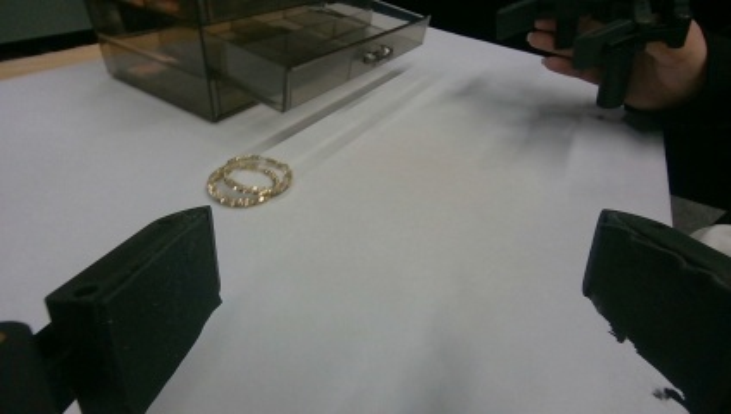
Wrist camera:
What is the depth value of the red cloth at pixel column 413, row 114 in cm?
not in view
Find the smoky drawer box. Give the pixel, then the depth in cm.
column 261, row 42, 29.3 cm
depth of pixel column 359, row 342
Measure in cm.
16.8 cm
